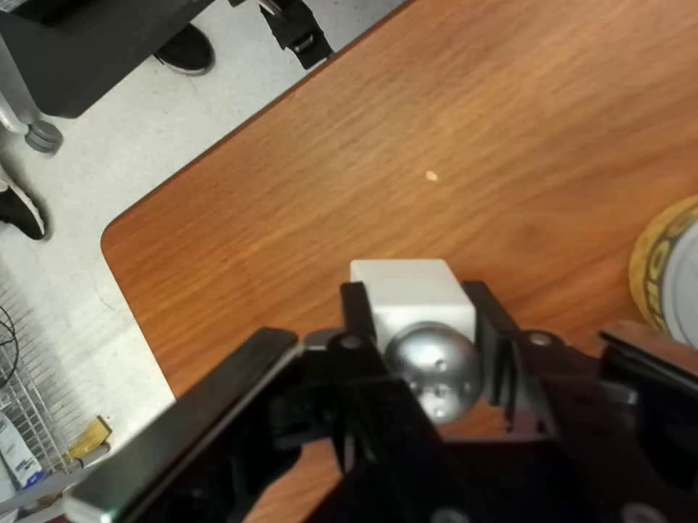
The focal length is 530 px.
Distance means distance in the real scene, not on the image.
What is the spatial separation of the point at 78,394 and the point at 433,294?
1.275 metres

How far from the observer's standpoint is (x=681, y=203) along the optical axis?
0.731 feet

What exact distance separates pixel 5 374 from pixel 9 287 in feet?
0.677

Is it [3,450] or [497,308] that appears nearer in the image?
[497,308]

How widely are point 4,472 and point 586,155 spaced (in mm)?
1345

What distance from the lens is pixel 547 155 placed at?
0.241 metres

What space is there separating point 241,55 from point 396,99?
2.824ft

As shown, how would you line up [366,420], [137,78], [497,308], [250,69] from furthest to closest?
[137,78]
[250,69]
[497,308]
[366,420]

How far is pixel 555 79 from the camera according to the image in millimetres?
237

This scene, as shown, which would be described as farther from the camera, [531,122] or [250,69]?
[250,69]

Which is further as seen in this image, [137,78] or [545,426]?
[137,78]

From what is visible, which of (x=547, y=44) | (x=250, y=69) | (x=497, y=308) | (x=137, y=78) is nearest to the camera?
(x=497, y=308)

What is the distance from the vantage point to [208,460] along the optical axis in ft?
0.289

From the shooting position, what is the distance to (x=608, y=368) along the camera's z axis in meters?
0.124

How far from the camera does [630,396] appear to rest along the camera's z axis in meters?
0.118

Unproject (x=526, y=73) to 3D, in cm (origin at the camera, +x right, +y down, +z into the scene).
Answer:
(7.8, -8.4, 24.0)

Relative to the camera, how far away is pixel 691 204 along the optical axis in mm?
212

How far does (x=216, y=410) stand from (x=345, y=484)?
0.028 metres

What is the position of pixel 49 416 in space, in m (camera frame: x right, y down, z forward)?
(-0.692, 0.359, 1.205)

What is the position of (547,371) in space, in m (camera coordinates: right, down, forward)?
(0.042, 0.023, 0.114)

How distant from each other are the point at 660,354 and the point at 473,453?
2.30 inches

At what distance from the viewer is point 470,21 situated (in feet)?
0.800

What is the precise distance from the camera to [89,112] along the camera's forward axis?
1128mm
